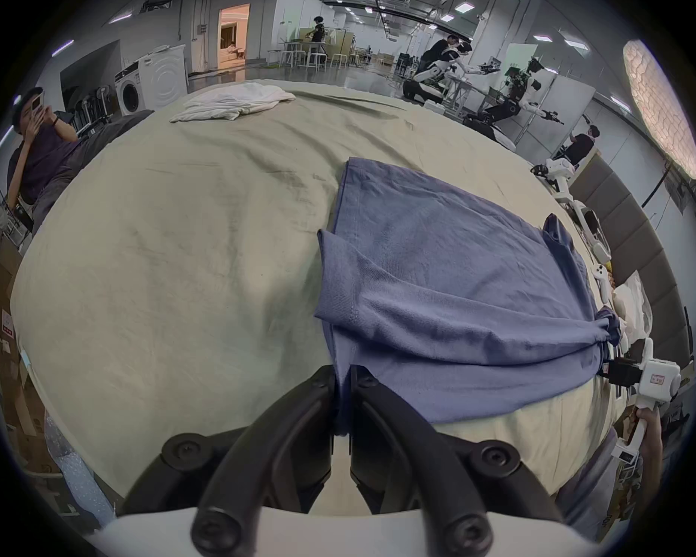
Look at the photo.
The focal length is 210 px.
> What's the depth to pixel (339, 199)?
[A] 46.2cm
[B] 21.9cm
B
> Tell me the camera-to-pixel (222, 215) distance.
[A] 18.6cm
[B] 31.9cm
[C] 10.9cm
A
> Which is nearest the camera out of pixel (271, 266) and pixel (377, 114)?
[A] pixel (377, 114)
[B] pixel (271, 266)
B
